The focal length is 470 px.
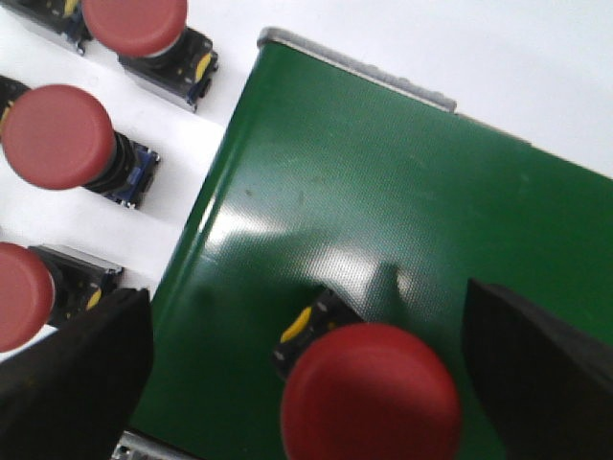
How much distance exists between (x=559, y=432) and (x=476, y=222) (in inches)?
4.21

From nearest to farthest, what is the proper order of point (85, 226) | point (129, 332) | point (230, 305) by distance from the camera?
1. point (129, 332)
2. point (230, 305)
3. point (85, 226)

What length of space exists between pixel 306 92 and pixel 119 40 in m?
0.071

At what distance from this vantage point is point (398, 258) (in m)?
0.175

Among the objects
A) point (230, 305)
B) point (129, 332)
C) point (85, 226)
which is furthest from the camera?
point (85, 226)

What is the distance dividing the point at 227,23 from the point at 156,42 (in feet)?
0.285

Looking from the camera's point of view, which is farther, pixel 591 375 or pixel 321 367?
pixel 321 367

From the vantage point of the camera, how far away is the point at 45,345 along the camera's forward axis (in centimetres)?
7.7

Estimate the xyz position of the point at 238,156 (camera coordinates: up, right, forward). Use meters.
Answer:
(0.020, -0.026, 0.176)

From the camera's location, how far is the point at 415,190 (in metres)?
0.177

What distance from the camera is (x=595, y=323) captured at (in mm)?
175

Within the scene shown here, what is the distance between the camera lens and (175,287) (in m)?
0.171

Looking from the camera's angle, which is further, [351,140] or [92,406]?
[351,140]

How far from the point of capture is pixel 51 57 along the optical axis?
9.69 inches

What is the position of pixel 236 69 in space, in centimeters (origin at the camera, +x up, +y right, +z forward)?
(7.4, -3.8, 25.0)

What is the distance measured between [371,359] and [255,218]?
3.37 inches

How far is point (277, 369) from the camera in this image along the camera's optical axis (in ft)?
0.506

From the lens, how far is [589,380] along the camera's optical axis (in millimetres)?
71

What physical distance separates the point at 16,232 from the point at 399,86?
199mm

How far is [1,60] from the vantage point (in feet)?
0.804

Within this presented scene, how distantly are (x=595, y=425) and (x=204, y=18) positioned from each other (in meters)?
0.245

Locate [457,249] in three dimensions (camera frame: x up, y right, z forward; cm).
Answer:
(-1.5, 5.6, 17.5)
